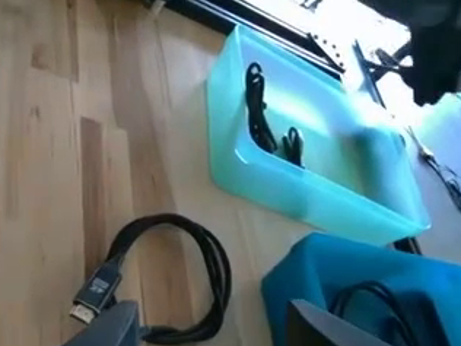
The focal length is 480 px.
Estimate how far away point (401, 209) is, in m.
0.547
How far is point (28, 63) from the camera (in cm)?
40.6
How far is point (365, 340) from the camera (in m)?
0.082
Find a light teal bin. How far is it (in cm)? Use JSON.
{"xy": [350, 193], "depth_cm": 45.9}
